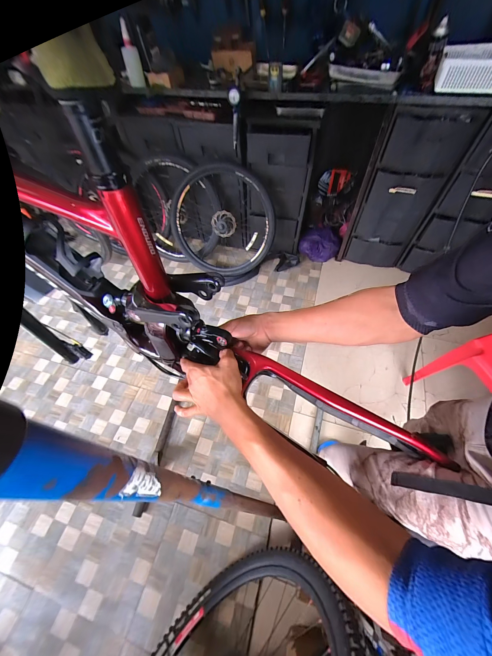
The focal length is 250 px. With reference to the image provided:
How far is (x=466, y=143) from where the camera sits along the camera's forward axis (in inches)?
40.04

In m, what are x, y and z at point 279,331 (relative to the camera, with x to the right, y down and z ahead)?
(0.065, 0.008, 0.478)

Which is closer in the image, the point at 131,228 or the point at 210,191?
the point at 131,228

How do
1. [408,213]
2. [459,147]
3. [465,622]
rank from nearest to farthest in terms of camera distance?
1. [465,622]
2. [459,147]
3. [408,213]

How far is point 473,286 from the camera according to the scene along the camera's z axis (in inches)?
10.60

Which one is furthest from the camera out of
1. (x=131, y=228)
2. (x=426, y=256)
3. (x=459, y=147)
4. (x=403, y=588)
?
(x=426, y=256)

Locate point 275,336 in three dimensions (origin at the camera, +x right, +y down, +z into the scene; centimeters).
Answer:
(5.8, 1.7, 48.4)

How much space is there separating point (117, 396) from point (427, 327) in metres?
1.361

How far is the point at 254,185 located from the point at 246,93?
0.372 metres

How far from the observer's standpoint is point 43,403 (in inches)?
50.33

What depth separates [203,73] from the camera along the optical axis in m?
1.240

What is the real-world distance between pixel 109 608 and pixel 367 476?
109.5cm

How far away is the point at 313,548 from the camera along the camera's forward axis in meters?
0.236

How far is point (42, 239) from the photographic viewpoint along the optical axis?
469 mm

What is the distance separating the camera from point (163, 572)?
2.999 ft

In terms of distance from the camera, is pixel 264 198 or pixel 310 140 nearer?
pixel 310 140

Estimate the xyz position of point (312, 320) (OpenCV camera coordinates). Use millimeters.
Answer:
(118, -13, 438)

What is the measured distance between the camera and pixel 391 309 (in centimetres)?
36.6

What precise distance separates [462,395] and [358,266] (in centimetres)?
92.0

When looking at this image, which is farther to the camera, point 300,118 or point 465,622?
point 300,118

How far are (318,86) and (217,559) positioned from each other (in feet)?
6.485

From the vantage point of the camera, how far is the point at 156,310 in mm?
361

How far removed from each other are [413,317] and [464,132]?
3.907 feet
